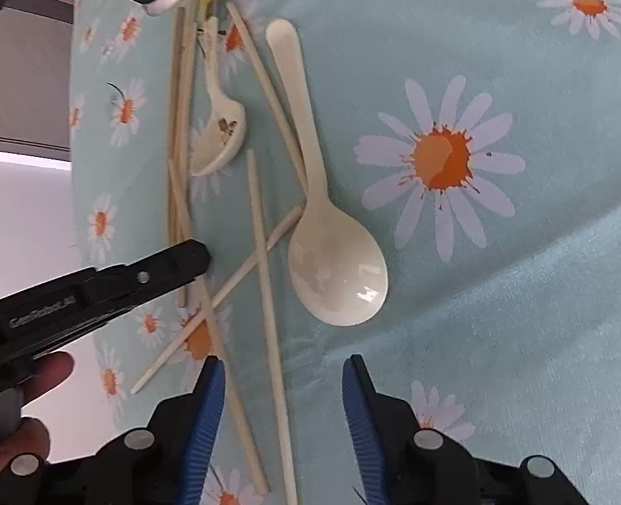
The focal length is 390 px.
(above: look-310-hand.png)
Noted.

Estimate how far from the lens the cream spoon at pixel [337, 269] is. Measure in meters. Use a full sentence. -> Measured from the camera, the cream spoon at pixel [337, 269] is 0.147 meters away.
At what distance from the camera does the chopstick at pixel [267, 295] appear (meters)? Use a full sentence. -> From the viewpoint of this photo, the chopstick at pixel [267, 295] is 0.179 meters away.
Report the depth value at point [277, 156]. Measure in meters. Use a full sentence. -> The distance from the camera to point [277, 156] is 0.181 meters.
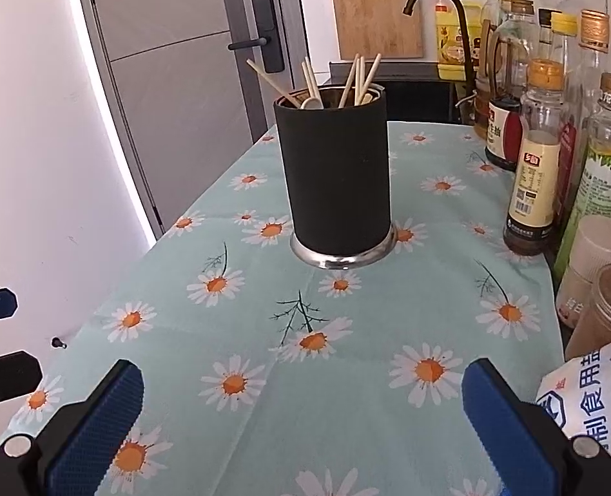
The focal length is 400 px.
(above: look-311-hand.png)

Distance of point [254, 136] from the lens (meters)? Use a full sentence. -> Point [254, 136] has a depth from the camera of 1.447 meters.
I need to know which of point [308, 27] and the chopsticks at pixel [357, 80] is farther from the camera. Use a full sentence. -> Of the two, point [308, 27] and the chopsticks at pixel [357, 80], the farther is point [308, 27].
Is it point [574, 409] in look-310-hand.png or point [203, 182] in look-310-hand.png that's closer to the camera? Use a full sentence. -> Looking at point [574, 409] in look-310-hand.png and point [203, 182] in look-310-hand.png, the camera sits closer to point [574, 409] in look-310-hand.png.
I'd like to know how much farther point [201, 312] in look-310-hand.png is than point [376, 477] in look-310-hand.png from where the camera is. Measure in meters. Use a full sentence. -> The depth of point [201, 312] in look-310-hand.png exceeds that of point [376, 477] in look-310-hand.png by 0.133 meters.
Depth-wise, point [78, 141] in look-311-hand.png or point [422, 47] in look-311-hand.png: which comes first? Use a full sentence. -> Between point [78, 141] in look-311-hand.png and point [422, 47] in look-311-hand.png, the one that comes first in depth is point [422, 47] in look-311-hand.png.
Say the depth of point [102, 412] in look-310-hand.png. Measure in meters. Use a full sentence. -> Measured from the camera, point [102, 412] in look-310-hand.png is 1.167 meters away.
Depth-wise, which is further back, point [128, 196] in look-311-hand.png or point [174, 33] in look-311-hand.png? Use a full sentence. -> Comparing point [174, 33] in look-311-hand.png and point [128, 196] in look-311-hand.png, the more distant object is point [128, 196] in look-311-hand.png.
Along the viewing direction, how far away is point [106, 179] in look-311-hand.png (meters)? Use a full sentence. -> In camera coordinates, point [106, 179] in look-311-hand.png has a depth of 1.622 meters.
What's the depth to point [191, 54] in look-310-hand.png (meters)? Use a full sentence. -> By my estimate, point [191, 54] in look-310-hand.png is 0.230 meters from the camera.
